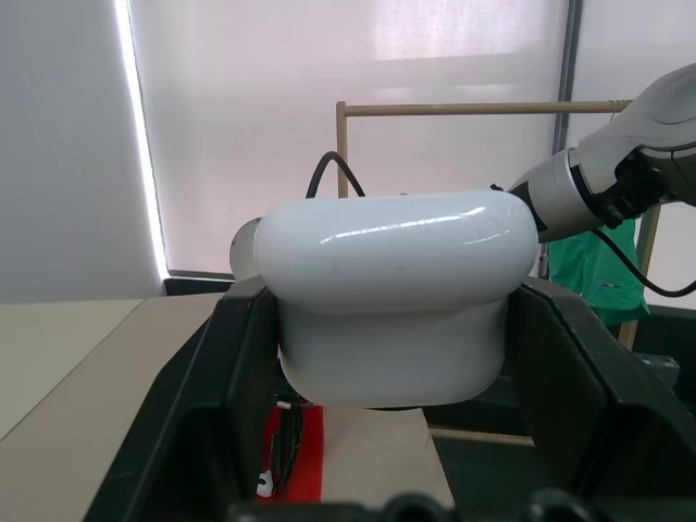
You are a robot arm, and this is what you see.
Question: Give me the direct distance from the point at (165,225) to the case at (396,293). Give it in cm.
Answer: Looks like 135.8 centimetres.

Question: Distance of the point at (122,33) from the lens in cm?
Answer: Looks like 110.2 centimetres.

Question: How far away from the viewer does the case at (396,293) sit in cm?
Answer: The depth is 7.9 centimetres.

